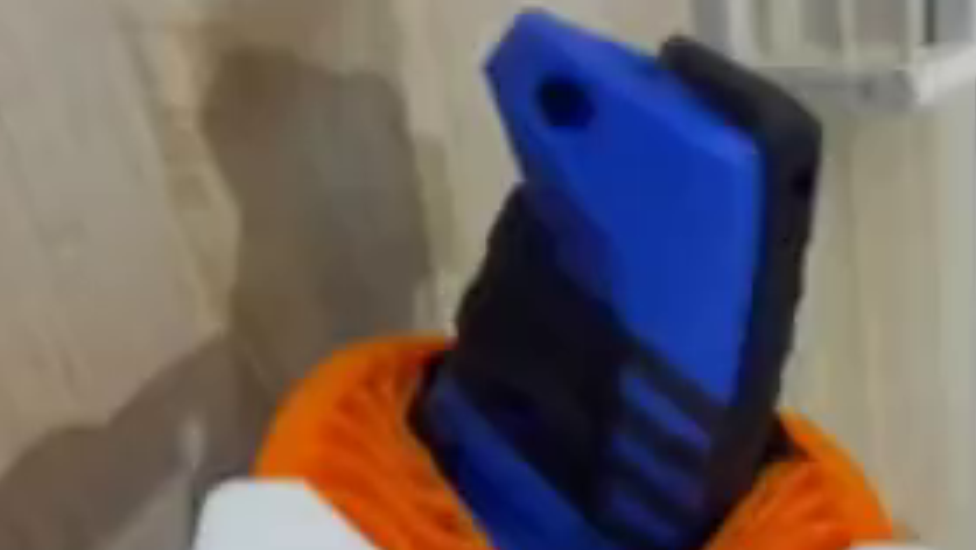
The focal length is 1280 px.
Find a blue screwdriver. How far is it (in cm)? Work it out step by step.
Location: (624, 355)
Edges: (435, 368), (775, 433)
Apparent size = sqrt((775 - 435)^2 + (433 - 368)^2) = 346 px
True size: about 4.7 cm
Distance from the camera = focal length * true size / apparent size = 1280 * 4.7 / 346 = 17.4 cm
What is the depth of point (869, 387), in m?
0.407
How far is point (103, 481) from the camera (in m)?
0.194
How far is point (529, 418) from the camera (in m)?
0.173
